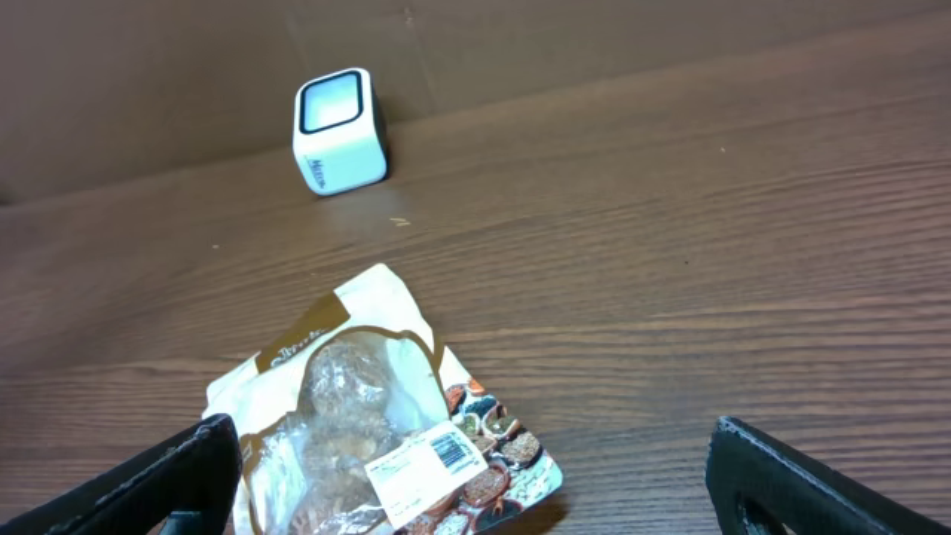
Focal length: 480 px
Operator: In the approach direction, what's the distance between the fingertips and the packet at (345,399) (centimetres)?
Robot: 14.4 centimetres
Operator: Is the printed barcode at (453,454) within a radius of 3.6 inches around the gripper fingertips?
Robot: Nope
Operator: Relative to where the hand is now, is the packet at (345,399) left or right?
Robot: Left
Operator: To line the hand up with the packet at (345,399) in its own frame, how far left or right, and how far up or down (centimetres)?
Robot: Left: 7.2 centimetres and down: 11.0 centimetres
